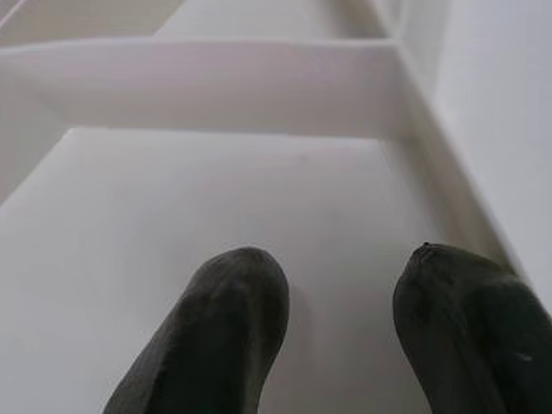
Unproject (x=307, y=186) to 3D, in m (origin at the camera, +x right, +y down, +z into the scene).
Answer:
(0.007, -0.004, 0.130)

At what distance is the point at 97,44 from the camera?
13.1cm

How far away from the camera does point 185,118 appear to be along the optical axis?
146mm

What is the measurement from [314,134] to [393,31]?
29 millimetres

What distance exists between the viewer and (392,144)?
12.4cm

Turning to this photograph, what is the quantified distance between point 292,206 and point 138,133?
53 millimetres

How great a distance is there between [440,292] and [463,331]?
0.011 metres

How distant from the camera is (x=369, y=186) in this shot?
0.403 ft

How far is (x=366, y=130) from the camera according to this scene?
0.125 m

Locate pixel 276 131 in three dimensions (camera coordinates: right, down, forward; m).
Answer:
(0.000, -0.018, 0.137)

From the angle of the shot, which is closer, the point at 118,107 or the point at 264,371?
the point at 264,371

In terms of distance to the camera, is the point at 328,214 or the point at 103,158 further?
the point at 103,158

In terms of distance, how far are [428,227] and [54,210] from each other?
0.102m

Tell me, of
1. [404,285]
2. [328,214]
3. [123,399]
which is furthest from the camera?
[328,214]

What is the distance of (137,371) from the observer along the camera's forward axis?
70mm

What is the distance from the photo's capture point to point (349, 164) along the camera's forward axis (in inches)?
4.99

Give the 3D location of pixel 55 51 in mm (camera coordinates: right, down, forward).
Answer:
(-51, -36, 135)

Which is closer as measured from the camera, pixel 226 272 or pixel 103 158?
pixel 226 272

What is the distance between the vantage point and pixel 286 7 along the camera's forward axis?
14.1 cm

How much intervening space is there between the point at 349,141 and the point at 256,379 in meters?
0.070

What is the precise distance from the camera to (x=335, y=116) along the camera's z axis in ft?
0.412

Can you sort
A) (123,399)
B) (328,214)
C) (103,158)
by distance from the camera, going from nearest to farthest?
(123,399) < (328,214) < (103,158)
